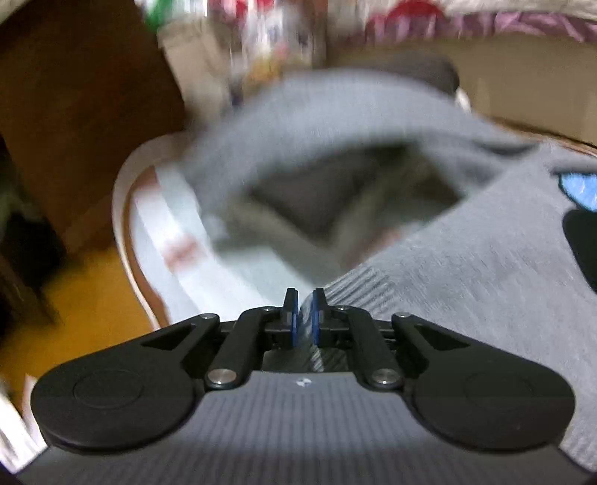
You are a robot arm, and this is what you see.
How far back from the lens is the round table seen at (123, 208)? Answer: 16 inches.
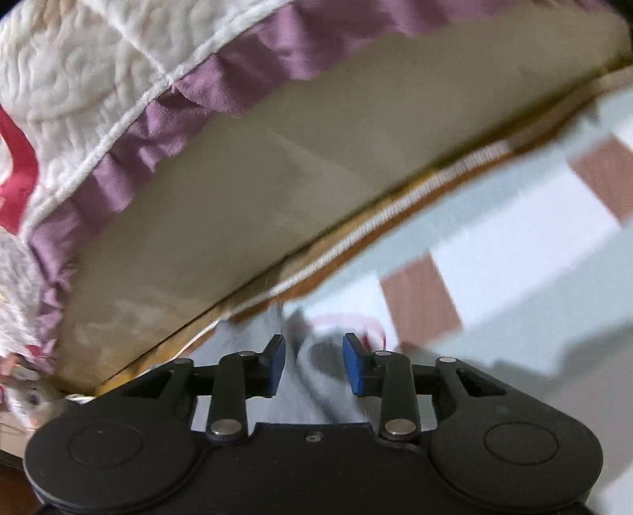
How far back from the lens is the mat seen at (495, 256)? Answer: 7 inches.
